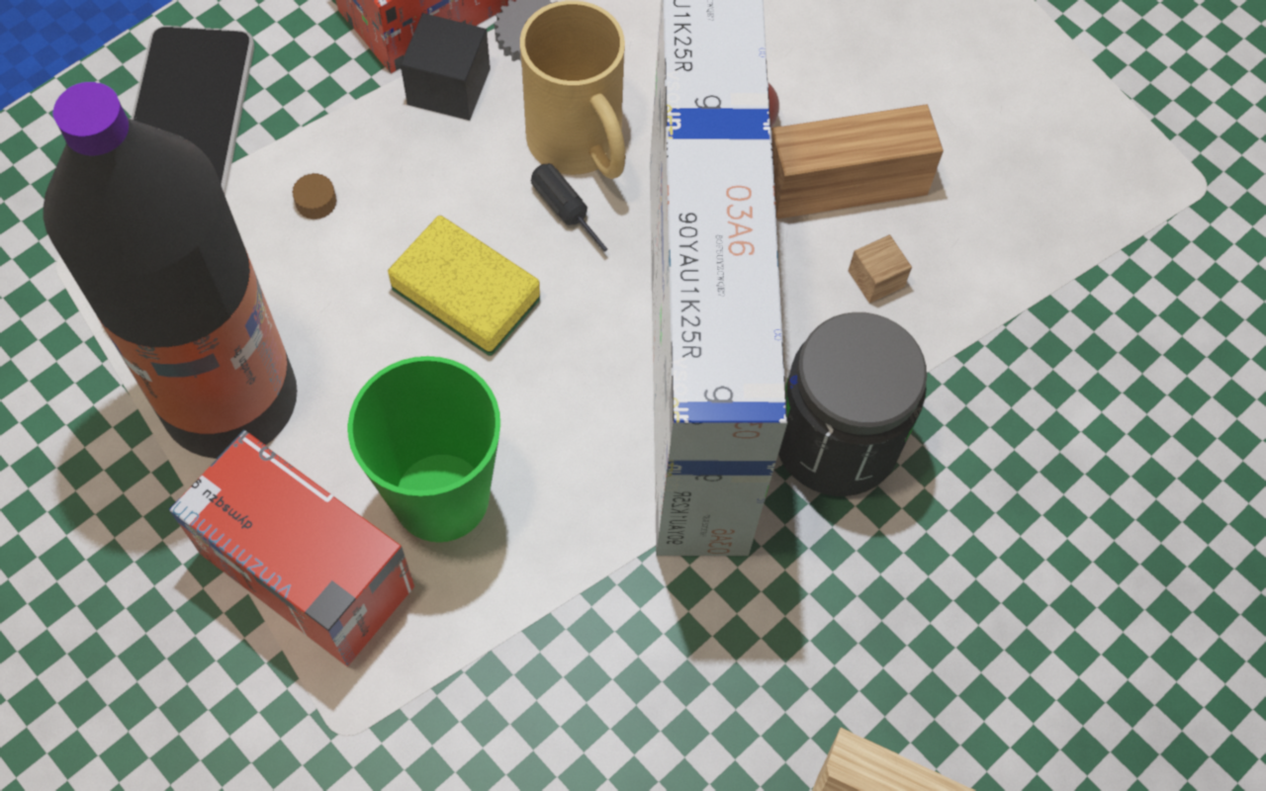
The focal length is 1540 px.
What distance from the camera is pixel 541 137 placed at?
1.039 metres

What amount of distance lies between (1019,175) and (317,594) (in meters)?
0.562

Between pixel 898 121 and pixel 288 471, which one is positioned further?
pixel 898 121

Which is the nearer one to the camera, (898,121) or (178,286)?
(178,286)

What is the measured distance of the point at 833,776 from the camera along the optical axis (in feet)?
1.708

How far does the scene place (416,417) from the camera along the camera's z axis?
36.55 inches

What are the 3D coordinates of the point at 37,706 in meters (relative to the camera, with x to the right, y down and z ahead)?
(-0.348, 0.182, 0.901)

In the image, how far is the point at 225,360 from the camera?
86.4 cm

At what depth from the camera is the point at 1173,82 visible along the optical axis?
1.115 metres

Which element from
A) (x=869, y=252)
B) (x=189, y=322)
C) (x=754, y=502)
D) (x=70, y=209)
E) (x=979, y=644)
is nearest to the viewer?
(x=70, y=209)

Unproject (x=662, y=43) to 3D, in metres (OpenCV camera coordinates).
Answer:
(0.017, -0.204, 0.893)

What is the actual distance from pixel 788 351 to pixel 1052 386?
174 millimetres

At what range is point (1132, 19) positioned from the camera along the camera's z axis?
113.9cm

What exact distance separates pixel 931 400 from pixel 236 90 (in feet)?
1.719

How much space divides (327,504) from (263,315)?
11.5 centimetres

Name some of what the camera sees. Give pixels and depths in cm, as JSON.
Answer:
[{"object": "box", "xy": [713, 279], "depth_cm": 80.2}, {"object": "cup", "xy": [428, 443], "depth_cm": 95.7}]

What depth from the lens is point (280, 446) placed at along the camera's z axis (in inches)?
38.37

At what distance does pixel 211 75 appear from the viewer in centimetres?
108.3
